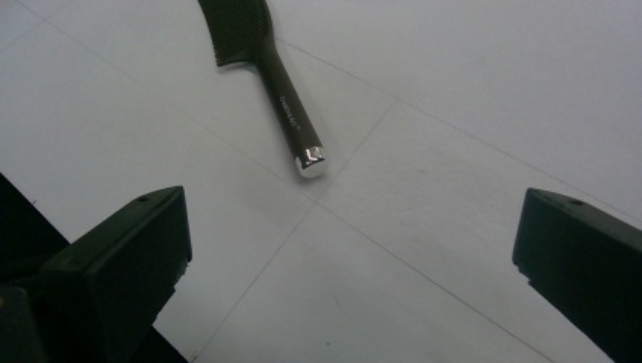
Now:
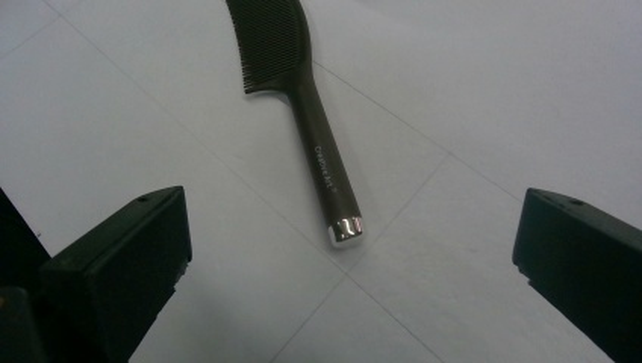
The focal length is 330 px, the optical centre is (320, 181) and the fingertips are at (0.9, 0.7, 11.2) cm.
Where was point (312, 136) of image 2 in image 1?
[277, 90]
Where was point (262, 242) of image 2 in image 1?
[240, 184]
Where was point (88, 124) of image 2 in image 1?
[78, 107]
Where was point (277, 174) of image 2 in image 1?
[250, 129]
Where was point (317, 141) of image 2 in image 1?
[281, 93]
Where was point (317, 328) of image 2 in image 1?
[292, 249]
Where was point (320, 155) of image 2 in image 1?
[284, 102]
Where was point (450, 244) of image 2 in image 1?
[403, 168]
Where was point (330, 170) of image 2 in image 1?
[294, 114]
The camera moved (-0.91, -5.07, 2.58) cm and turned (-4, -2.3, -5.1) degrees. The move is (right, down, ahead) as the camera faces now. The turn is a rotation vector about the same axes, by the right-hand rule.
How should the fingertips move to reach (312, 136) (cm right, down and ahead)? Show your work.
Match in image 1: (277, 90)
Lens distortion: small
Corrected for the turn = (277, 90) rotated by (4, 2.3, 5.1) degrees = (299, 62)
Shift in y = 62 - 136 = -74 px
Pixels from centre = 62 - 181 = -119 px
Depth = (focal length · move down - pixels from centre · move ahead) / shift = (330 · (-5.07) - (-119) · 2.58) / (-74) = (-1673.1 - (-307.02)) / (-74) = -1366.08 / (-74) = 18.5 cm
Right of the camera = (x - centre x) · depth / focal length = (312 - 320) · 18.5 / 330 = -0.4 cm
Down from the camera = (y - centre y) · depth / focal length = (136 - 181) · 18.5 / 330 = -2.5 cm
From the fingertips = (right, down, depth) - fingertips = (-0.4, -2.5, 18.5) - (0.9, 0.7, 11.2) = (-1.3, -3.2, 7.3) cm
If I closed now, would that point be between the fingertips? no
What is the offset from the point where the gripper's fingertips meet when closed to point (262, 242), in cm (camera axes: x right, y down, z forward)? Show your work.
Match in image 1: (240, 184)
Lens distortion: small
Corrected for the turn = (240, 184) rotated by (4, 2.3, 5.1) degrees = (255, 155)
Shift in y = 155 - 242 = -87 px
Pixels from centre = 155 - 181 = -26 px
Depth = (focal length · move down - pixels from centre · move ahead) / shift = (330 · (-5.07) - (-26) · 2.58) / (-87) = (-1673.1 - (-67.08)) / (-87) = -1606.02 / (-87) = 18.5 cm
Right of the camera = (x - centre x) · depth / focal length = (262 - 320) · 18.5 / 330 = -3.3 cm
Down from the camera = (y - centre y) · depth / focal length = (242 - 181) · 18.5 / 330 = 3.4 cm
From the fingertips = (right, down, depth) - fingertips = (-3.3, 3.4, 18.5) - (0.9, 0.7, 11.2) = (-4.2, 2.7, 7.3) cm
If I closed now, would that point be between the fingertips? no
